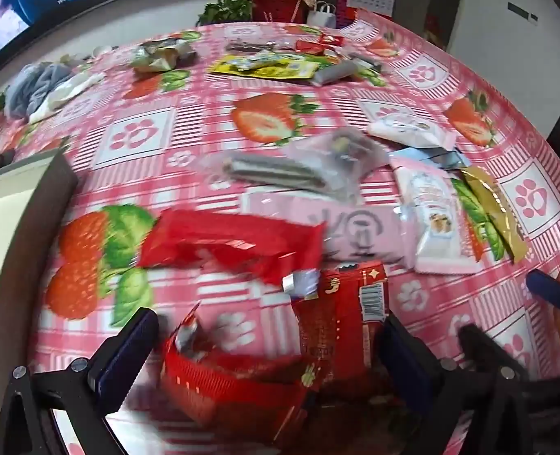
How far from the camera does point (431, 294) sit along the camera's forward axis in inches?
4.76

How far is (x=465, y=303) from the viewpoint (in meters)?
0.118

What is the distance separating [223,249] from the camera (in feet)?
0.345

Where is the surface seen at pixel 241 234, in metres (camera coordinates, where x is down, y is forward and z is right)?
(0.003, 0.108, -0.017)

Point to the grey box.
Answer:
(4, 189)

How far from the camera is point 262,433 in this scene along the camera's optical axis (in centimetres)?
6.9

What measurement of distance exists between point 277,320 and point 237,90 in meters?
0.221

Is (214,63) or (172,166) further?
(214,63)

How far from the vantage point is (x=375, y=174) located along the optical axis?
6.60 inches

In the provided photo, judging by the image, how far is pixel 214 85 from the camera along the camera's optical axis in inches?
9.20

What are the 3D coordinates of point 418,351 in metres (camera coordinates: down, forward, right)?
(0.043, 0.071, 0.050)

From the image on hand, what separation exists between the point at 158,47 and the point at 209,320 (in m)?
0.342

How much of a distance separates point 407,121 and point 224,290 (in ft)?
0.593

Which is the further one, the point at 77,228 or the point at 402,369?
the point at 77,228

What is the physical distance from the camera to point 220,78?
0.246 meters

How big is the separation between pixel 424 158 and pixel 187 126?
0.192 m

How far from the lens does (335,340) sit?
9.0 cm
